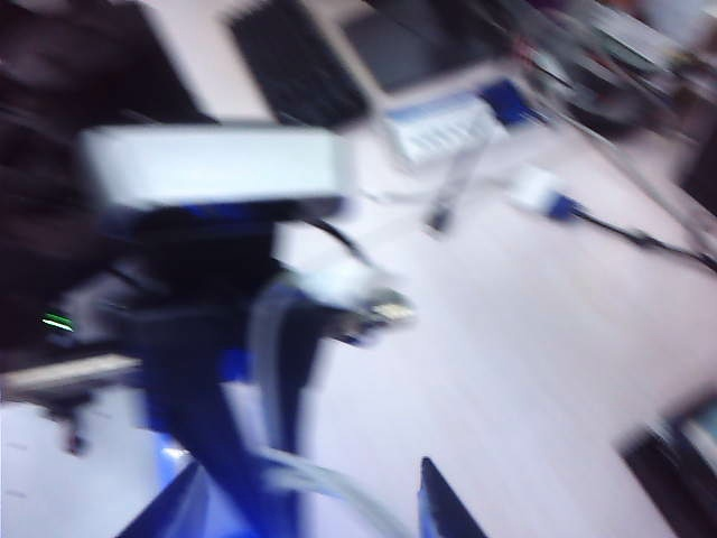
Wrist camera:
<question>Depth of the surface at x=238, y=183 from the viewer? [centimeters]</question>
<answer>around 14.2 cm</answer>
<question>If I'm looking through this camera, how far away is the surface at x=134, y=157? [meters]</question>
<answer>around 0.132 m</answer>
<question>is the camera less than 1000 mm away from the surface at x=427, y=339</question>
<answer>yes</answer>
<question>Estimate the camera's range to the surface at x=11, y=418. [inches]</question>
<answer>around 22.1 in</answer>
